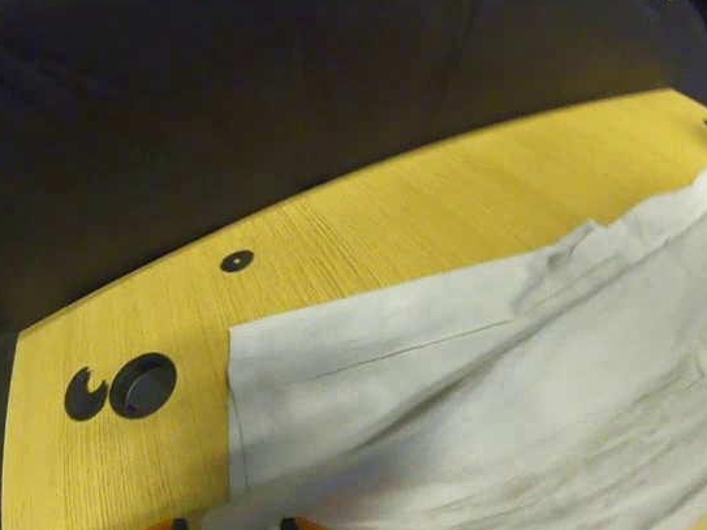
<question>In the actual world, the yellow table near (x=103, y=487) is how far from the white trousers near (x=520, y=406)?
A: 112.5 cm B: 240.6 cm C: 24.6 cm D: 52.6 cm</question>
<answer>C</answer>
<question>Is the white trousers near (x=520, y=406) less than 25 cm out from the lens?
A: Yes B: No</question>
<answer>A</answer>
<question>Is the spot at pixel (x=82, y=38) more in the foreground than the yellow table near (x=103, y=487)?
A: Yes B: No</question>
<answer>A</answer>
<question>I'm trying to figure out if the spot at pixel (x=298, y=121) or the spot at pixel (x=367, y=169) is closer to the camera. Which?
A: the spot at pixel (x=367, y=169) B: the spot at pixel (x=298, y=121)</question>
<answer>B</answer>
